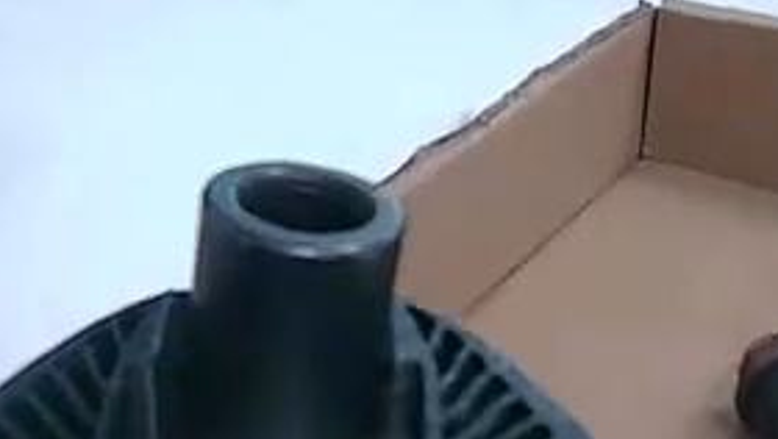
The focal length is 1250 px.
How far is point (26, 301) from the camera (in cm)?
29.0
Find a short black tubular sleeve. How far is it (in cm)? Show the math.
Position in the image: (293, 362)
Endpoints: (195, 362), (394, 382)
Apparent size = √((394 - 195)² + (382 - 362)²) = 200 px
True size ≈ 1.9 cm
Depth = focal length · true size / apparent size = 1250 · 1.9 / 200 = 11.9 cm
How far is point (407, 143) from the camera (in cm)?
34.5
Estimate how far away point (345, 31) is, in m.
0.424
